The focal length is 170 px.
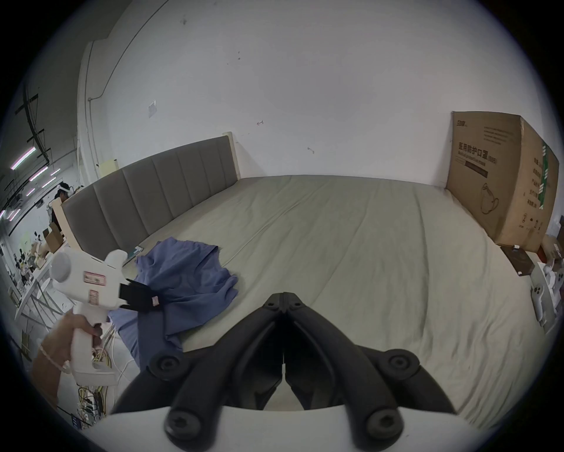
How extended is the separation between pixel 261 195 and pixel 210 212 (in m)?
0.265

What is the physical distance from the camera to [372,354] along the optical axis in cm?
5.1

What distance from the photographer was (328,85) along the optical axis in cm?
71.8

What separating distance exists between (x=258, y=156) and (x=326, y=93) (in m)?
0.635

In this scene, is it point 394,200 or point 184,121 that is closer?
point 394,200

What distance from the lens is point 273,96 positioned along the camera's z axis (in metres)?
0.862

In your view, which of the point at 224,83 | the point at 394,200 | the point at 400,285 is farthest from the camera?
the point at 224,83

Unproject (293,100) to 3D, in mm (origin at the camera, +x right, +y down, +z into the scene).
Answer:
(72, -772, 841)

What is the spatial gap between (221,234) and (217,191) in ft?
1.974

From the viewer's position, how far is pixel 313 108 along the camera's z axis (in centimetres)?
82.9

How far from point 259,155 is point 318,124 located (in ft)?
1.550

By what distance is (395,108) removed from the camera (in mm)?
636

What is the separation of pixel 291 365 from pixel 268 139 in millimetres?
1178

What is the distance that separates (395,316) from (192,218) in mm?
821

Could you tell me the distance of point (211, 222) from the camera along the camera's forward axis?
644mm

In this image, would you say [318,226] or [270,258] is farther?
[318,226]

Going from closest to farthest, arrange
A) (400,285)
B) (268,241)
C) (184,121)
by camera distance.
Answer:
1. (400,285)
2. (268,241)
3. (184,121)

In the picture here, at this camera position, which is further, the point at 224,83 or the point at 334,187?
the point at 224,83

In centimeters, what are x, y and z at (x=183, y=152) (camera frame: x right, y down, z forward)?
(-53.9, -40.2, 75.8)

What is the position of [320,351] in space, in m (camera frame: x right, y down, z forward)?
(0.016, 0.051, 0.055)

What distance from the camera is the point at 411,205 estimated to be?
554 mm

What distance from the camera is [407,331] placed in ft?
0.641

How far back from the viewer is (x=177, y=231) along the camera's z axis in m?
0.625
